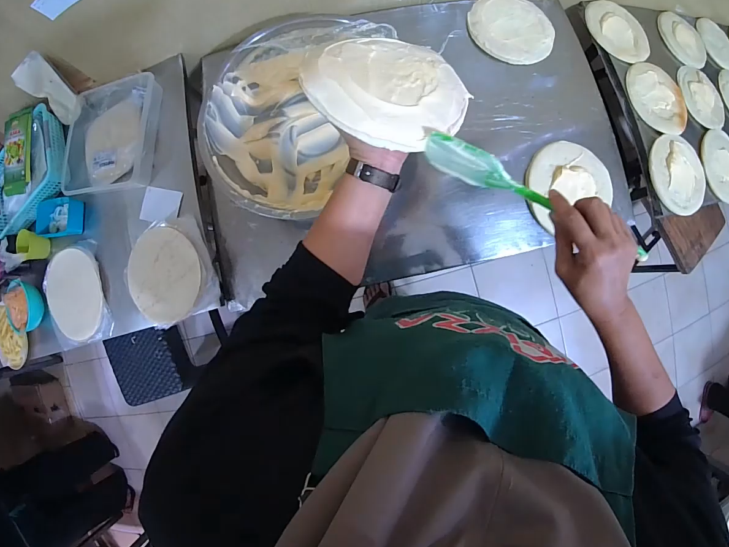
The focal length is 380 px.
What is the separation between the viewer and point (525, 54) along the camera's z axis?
649mm

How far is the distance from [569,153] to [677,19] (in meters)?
0.704

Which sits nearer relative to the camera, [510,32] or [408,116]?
[408,116]

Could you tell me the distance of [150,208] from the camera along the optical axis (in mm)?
677

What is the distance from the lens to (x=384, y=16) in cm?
68.8

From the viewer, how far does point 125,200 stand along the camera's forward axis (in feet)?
2.328

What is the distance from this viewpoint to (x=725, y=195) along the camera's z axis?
1.990 ft

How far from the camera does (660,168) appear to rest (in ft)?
2.064

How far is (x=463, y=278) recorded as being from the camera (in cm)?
140.0

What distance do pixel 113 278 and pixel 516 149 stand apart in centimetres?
90.7

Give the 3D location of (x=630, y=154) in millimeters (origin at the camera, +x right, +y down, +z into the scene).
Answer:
(815, -359, 905)

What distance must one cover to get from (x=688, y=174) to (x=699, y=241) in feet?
1.392

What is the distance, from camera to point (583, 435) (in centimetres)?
20.1

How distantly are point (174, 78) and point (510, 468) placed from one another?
900 millimetres

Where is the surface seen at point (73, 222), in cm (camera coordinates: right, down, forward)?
(-66.6, -10.0, 65.9)

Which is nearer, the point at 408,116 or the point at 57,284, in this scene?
the point at 408,116

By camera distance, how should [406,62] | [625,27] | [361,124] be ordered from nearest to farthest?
[361,124]
[406,62]
[625,27]

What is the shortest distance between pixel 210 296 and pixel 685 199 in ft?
3.412

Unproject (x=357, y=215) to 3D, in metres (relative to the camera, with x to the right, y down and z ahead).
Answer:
(-0.007, -0.059, 0.381)

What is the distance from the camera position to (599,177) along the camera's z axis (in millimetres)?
631

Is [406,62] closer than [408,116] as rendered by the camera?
No

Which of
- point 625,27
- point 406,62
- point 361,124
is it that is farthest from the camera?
point 625,27

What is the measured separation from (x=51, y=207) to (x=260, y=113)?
0.621 meters
